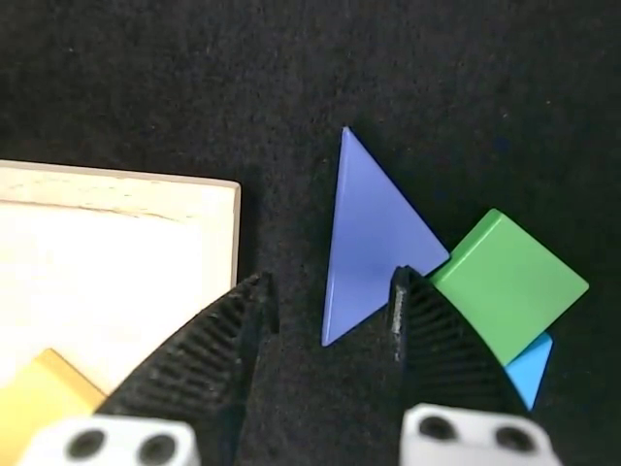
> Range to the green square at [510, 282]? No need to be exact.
The depth is 5 inches.
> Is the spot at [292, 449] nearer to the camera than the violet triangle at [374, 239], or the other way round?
Pretty sure it's the violet triangle at [374, 239].
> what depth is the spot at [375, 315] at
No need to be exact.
Roughly 6 inches from the viewpoint.
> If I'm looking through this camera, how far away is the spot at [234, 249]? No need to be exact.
I'd estimate 5 inches.
